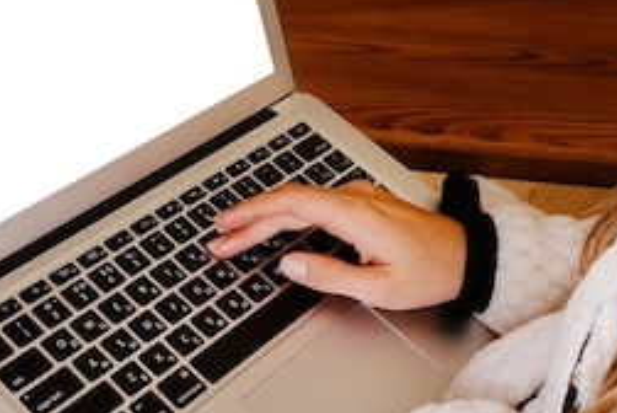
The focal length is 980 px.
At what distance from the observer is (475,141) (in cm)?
74

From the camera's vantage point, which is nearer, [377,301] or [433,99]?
[377,301]

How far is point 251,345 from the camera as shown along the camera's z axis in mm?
605

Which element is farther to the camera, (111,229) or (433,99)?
(433,99)

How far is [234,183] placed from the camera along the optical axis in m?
0.68

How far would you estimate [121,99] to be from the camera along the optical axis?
64cm

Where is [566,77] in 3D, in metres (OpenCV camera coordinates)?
(0.21, -0.11, 0.82)

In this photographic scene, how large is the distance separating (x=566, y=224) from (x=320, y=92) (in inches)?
9.3

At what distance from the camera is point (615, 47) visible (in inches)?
33.8

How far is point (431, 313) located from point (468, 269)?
40 mm

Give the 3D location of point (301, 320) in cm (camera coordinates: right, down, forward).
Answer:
(-1, 7, 63)

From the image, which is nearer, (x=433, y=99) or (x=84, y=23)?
(x=84, y=23)

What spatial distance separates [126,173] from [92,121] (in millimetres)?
43

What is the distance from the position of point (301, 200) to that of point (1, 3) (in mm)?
219

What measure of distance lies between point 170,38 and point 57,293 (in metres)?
0.19

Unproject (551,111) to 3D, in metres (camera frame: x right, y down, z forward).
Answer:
(0.19, -0.07, 0.78)

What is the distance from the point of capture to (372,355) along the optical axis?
632mm

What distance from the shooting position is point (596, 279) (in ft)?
1.62

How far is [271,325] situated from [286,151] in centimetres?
15

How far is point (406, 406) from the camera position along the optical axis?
610mm

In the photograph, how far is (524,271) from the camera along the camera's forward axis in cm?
66
